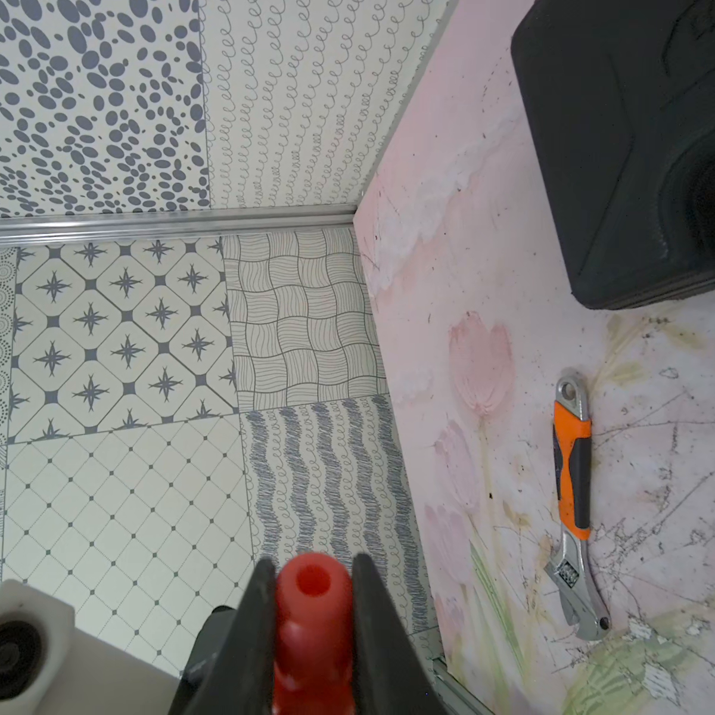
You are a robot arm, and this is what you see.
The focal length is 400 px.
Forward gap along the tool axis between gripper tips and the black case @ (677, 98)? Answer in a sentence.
Along where the gripper points, the separation between its tips and the black case @ (677, 98) is 146 mm.
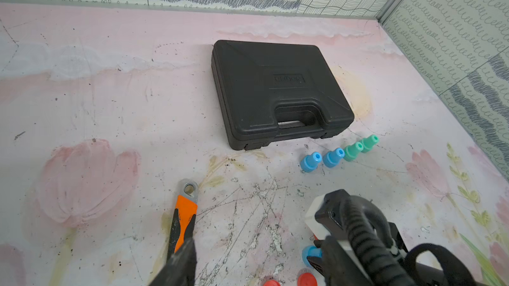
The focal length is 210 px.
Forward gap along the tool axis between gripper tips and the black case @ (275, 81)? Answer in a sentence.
Along where the gripper points, the separation between its tips and the black case @ (275, 81) is 303 mm.
